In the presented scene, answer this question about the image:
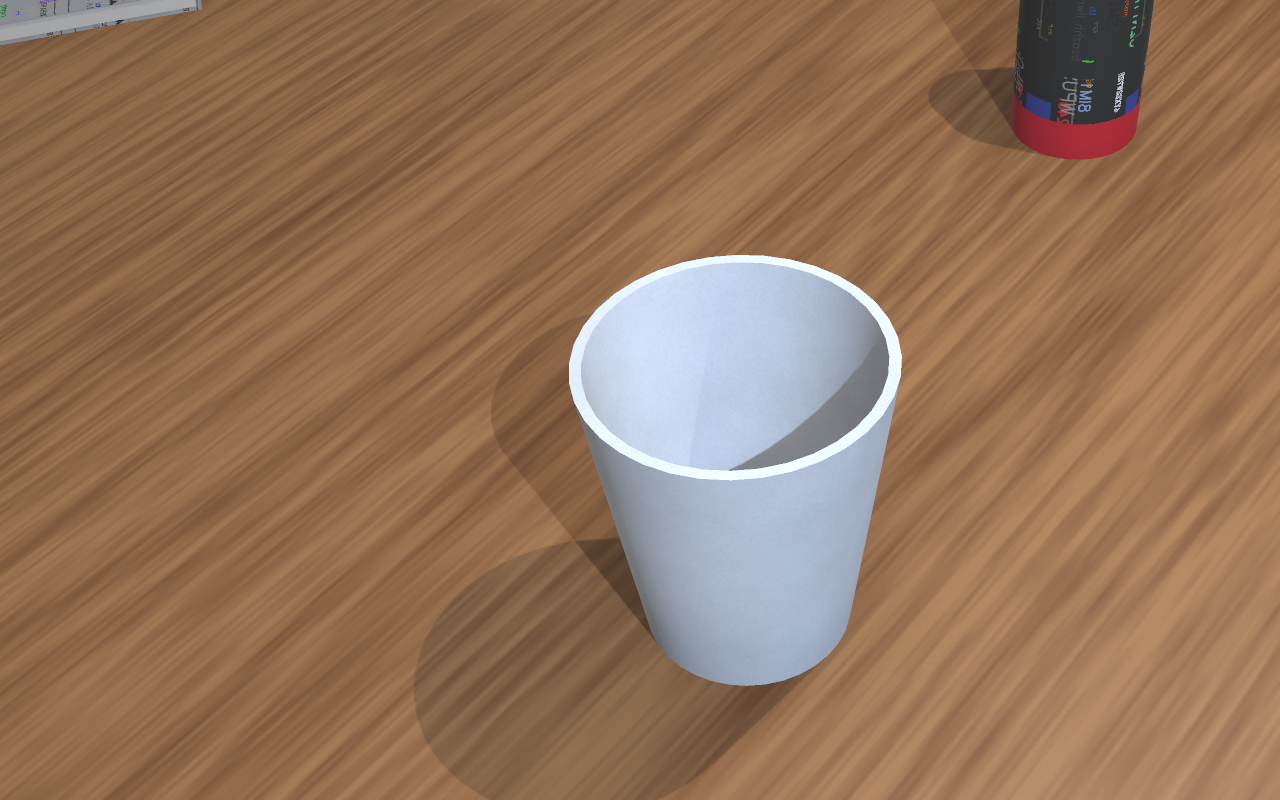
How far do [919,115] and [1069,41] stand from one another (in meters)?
0.073

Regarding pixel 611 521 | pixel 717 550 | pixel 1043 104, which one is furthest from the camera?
pixel 1043 104

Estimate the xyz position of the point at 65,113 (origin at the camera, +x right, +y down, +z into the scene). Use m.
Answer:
(-0.227, -0.113, 0.707)

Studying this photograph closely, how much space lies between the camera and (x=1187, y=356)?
1.824 ft

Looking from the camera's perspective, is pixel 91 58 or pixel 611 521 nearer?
pixel 611 521

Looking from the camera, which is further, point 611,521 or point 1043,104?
point 1043,104

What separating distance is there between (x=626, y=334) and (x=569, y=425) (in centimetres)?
10.0

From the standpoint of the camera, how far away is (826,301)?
458 mm

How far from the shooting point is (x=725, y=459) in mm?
499

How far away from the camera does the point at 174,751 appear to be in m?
0.477

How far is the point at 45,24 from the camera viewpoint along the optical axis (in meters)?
0.749

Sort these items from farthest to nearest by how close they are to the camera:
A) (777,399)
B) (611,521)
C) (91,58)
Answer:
(91,58)
(611,521)
(777,399)

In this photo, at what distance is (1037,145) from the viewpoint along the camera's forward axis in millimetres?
636

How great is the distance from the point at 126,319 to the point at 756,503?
28.7 centimetres

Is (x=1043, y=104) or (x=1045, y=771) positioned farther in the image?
(x=1043, y=104)

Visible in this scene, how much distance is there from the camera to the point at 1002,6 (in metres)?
0.709

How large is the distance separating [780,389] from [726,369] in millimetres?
16

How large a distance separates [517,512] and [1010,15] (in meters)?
0.312

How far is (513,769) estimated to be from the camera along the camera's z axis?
46.4 centimetres

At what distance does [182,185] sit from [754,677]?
0.316 metres

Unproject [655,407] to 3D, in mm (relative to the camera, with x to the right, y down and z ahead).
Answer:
(4, 2, 479)

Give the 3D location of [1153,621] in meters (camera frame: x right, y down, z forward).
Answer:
(0.138, 0.060, 0.482)

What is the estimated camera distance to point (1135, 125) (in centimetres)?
63.7
